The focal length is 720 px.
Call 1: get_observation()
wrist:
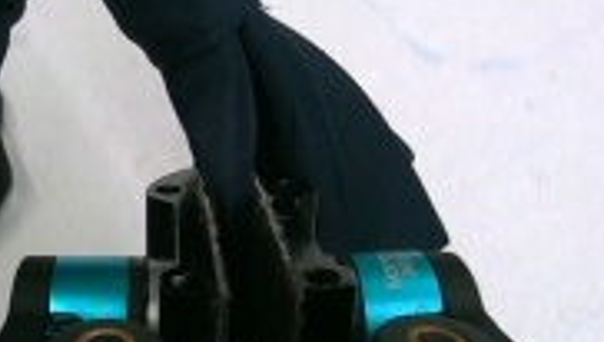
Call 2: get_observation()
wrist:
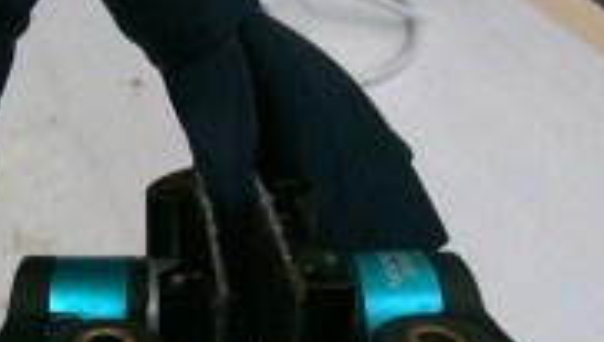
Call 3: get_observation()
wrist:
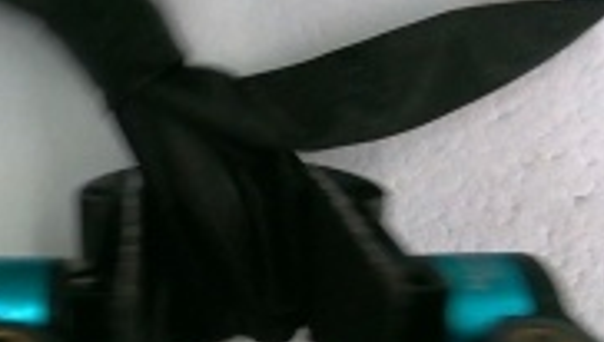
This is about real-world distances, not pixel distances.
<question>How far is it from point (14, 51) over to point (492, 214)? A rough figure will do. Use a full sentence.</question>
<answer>The segment joining point (14, 51) and point (492, 214) has a length of 80 mm.</answer>
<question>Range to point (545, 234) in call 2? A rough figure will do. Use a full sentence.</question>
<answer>Seen from the camera, point (545, 234) in call 2 lies at a depth of 332 mm.</answer>
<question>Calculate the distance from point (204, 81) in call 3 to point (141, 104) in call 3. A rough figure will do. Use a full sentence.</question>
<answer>Point (204, 81) in call 3 and point (141, 104) in call 3 are 9 mm apart.</answer>
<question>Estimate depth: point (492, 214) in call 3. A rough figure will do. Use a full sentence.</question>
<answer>The distance from the camera to point (492, 214) in call 3 is 122 mm.</answer>
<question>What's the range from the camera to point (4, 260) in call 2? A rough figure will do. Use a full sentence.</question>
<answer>From where the picture was taken, point (4, 260) in call 2 is about 273 mm away.</answer>
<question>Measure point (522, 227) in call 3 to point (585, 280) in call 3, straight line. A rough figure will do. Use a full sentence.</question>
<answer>Going straight from point (522, 227) in call 3 to point (585, 280) in call 3 covers 13 mm.</answer>
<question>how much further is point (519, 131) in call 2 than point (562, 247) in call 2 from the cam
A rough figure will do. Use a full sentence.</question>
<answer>Measured from the camera, point (519, 131) in call 2 sits behind point (562, 247) in call 2 by 52 mm.</answer>
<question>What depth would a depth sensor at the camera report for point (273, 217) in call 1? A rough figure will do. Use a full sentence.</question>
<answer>Measured from the camera, point (273, 217) in call 1 is 91 mm away.</answer>
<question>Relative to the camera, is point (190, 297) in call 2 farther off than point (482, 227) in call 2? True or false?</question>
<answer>False</answer>
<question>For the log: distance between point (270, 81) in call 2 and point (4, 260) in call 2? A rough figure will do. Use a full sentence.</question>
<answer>The real-world distance between point (270, 81) in call 2 and point (4, 260) in call 2 is approximately 218 mm.</answer>
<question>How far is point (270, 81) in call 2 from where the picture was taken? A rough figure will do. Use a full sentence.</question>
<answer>The photo places point (270, 81) in call 2 at a depth of 94 mm.</answer>
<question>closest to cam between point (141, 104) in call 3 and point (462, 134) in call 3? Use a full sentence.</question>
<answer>Comparing how far point (141, 104) in call 3 and point (462, 134) in call 3 are from the camera, the nearer is point (141, 104) in call 3.</answer>
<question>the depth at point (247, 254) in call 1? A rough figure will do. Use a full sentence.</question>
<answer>From where the picture was taken, point (247, 254) in call 1 is about 95 mm away.</answer>
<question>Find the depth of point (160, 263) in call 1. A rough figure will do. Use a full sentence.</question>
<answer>Point (160, 263) in call 1 has a depth from the camera of 89 mm.</answer>
